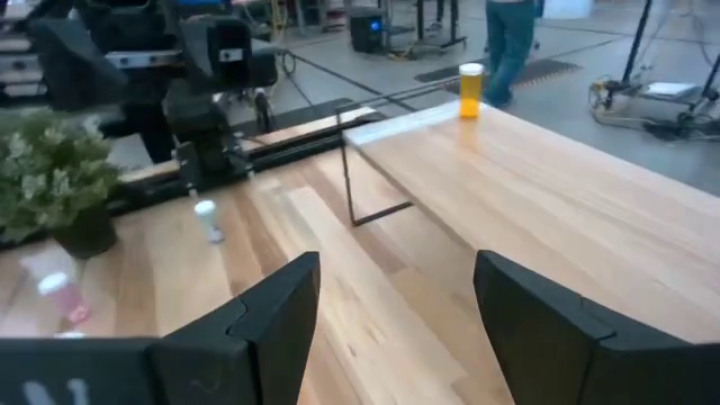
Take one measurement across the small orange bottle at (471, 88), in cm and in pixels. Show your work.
Physical span ≈ 6.4 cm
Endpoints: (471, 63), (471, 117)
Span in pixels = 117 − 63 = 54 px
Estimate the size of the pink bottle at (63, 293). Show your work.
Physical span ≈ 6.6 cm
Endpoints: (46, 277), (87, 316)
Span in pixels = √((87 − 46)² + (316 − 277)²) = 57 px
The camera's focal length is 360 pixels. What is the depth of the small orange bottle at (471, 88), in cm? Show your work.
Depth = focal length × physical span / span in pixels = 360 × 6.4 / 54 = 42.7 cm
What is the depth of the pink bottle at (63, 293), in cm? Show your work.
Depth = focal length × physical span / span in pixels = 360 × 6.6 / 57 = 41.7 cm
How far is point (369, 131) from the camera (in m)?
0.453
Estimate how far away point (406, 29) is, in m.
4.853
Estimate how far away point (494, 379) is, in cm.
32.7
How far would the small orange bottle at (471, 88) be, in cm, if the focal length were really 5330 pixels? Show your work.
Depth = focal length × physical span / span in pixels = 5330 × 6.4 / 54 = 631.7 cm
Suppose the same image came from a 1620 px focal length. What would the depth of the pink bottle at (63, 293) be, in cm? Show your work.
Depth = focal length × physical span / span in pixels = 1620 × 6.6 / 57 = 187.6 cm
